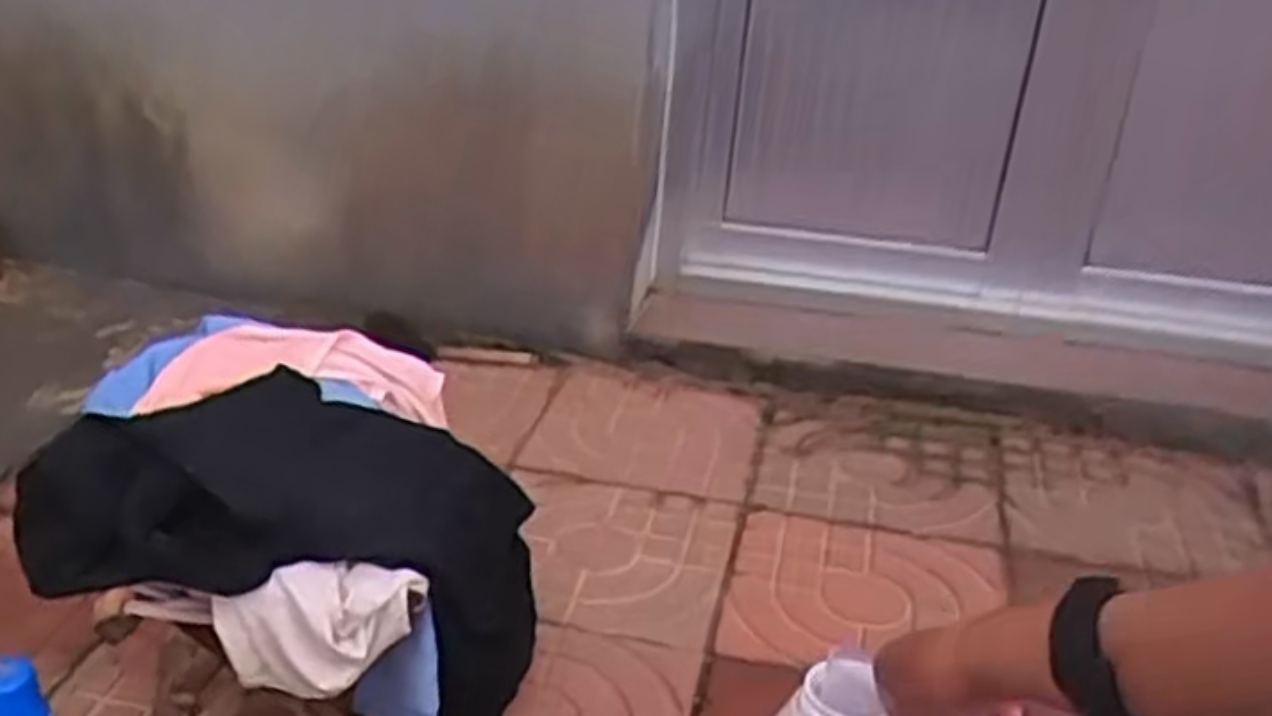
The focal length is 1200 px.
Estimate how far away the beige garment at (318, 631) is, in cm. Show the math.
Edge pixels: (212, 596), (424, 596)
Real span ≈ 15.5 cm
Apparent span = 424 − 212 = 212 px
Distance from the camera = focal length × real span / apparent span = 1200 × 15.5 / 212 = 87.7 cm
